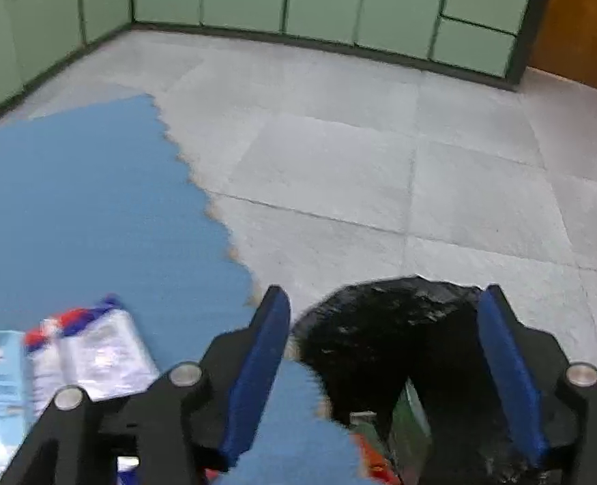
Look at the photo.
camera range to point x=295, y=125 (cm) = 134.4
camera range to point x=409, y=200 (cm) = 109.5
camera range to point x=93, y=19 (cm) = 170.7
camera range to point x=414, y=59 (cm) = 176.8
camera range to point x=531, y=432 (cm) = 6.6
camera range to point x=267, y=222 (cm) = 101.1
